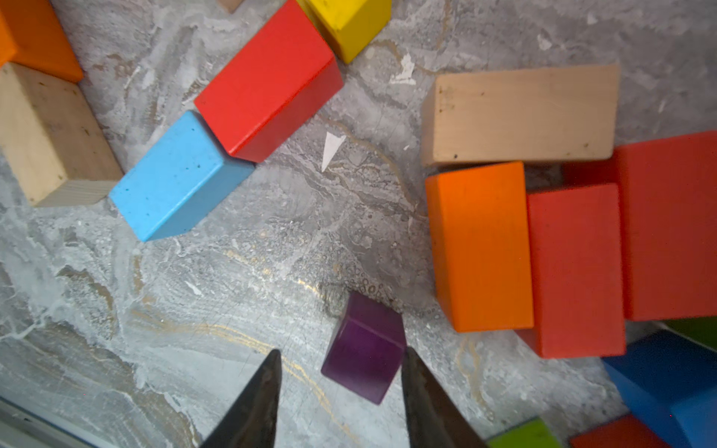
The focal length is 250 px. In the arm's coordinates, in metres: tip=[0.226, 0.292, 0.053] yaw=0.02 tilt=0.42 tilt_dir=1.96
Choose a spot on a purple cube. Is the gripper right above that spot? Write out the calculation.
Purple cube: pixel (362, 363)
Where the gripper would land: (349, 347)
Gap right in the picture ≈ 0.006 m
Gap up in the picture ≈ -0.006 m
Picture right, in the arm's axes = (cos(yaw), sin(yaw)) = (cos(0.02), sin(0.02)) = (1.000, 0.020)
Picture up, in the arm's axes = (-sin(yaw), cos(yaw)) = (-0.020, 1.000)
Move = gap right * picture right + gap up * picture up = 0.006 * (1.000, 0.020) + (-0.006) * (-0.020, 1.000) = (0.006, -0.006) m
New position = tip + move = (0.226, 0.292) + (0.006, -0.006) = (0.232, 0.286) m
Length of the move = sqrt(0.006^2 + (-0.006)^2) = 0.008 m
Lined up (within 0.02 m)? 0.008 < 0.02, so yes
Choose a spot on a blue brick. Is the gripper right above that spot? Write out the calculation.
Blue brick: pixel (180, 181)
Where the gripper would land: (349, 347)
Gap right in the picture ≈ -0.079 m
Gap up in the picture ≈ 0.066 m
Picture right, in the arm's axes = (cos(yaw), sin(yaw)) = (cos(0.02), sin(0.02)) = (1.000, 0.020)
Picture up, in the arm's axes = (-sin(yaw), cos(yaw)) = (-0.020, 1.000)
Move = gap right * picture right + gap up * picture up = -0.079 * (1.000, 0.020) + 0.066 * (-0.020, 1.000) = (-0.080, 0.064) m
New position = tip + move = (0.226, 0.292) + (-0.080, 0.064) = (0.146, 0.356) m
Length of the move = sqrt((-0.080)^2 + 0.064^2) = 0.102 m
Lined up (within 0.02 m)? 0.102 >= 0.02, so no
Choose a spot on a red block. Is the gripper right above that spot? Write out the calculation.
Red block: pixel (280, 80)
Where the gripper would land: (349, 347)
Gap right in the picture ≈ -0.030 m
Gap up in the picture ≈ 0.105 m
Picture right, in the arm's axes = (cos(yaw), sin(yaw)) = (cos(0.02), sin(0.02)) = (1.000, 0.020)
Picture up, in the arm's axes = (-sin(yaw), cos(yaw)) = (-0.020, 1.000)
Move = gap right * picture right + gap up * picture up = -0.030 * (1.000, 0.020) + 0.105 * (-0.020, 1.000) = (-0.032, 0.104) m
New position = tip + move = (0.226, 0.292) + (-0.032, 0.104) = (0.194, 0.396) m
Length of the move = sqrt((-0.032)^2 + 0.104^2) = 0.109 m
Lined up (within 0.02 m)? 0.109 >= 0.02, so no
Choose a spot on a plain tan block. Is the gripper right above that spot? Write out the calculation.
Plain tan block: pixel (531, 115)
Where the gripper would land: (349, 347)
Gap right in the picture ≈ 0.065 m
Gap up in the picture ≈ 0.087 m
Picture right, in the arm's axes = (cos(yaw), sin(yaw)) = (cos(0.02), sin(0.02)) = (1.000, 0.020)
Picture up, in the arm's axes = (-sin(yaw), cos(yaw)) = (-0.020, 1.000)
Move = gap right * picture right + gap up * picture up = 0.065 * (1.000, 0.020) + 0.087 * (-0.020, 1.000) = (0.063, 0.088) m
New position = tip + move = (0.226, 0.292) + (0.063, 0.088) = (0.289, 0.380) m
Length of the move = sqrt(0.063^2 + 0.088^2) = 0.108 m
Lined up (within 0.02 m)? 0.108 >= 0.02, so no
